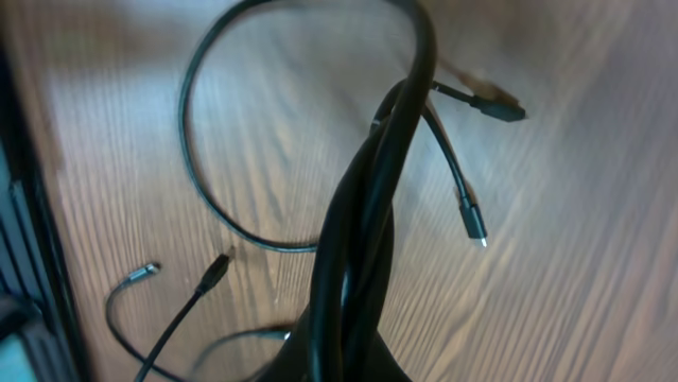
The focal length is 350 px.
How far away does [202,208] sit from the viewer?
10.58 inches

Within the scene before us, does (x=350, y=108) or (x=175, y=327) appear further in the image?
(x=175, y=327)

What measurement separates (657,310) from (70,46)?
443 millimetres

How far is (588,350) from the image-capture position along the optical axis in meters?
0.26

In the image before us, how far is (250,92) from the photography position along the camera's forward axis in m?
0.22

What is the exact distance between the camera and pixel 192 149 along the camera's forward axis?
248 millimetres

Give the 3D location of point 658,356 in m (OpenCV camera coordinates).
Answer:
(0.239, 0.124, 0.255)

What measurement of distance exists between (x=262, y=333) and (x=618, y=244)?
0.29m

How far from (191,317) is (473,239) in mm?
265

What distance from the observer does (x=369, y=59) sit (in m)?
0.20

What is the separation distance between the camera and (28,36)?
233 mm

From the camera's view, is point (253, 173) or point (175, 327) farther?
point (175, 327)

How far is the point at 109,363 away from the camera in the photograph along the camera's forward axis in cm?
38.6

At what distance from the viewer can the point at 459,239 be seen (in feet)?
0.79

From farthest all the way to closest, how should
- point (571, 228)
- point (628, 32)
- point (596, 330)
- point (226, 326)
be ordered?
point (226, 326) → point (596, 330) → point (571, 228) → point (628, 32)

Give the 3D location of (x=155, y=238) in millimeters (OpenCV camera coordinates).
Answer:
(-156, 40, 292)

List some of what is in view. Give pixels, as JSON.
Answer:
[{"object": "cables", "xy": [365, 212]}]

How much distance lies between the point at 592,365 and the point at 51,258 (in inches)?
18.33
